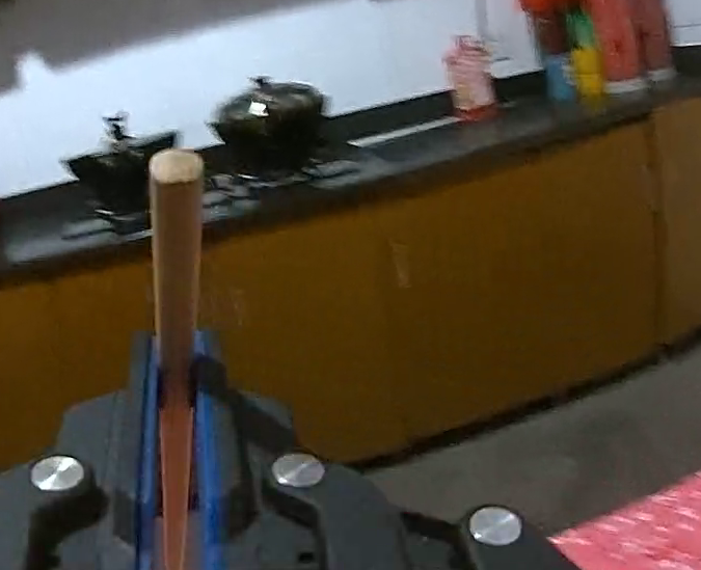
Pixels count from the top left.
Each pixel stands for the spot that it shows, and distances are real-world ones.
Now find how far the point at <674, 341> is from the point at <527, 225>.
Approximately 0.69 metres.
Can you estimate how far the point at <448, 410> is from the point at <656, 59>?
Approximately 1.21 metres.
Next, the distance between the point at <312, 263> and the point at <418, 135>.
Approximately 0.60 metres.
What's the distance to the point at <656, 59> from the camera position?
Approximately 1.74 metres.
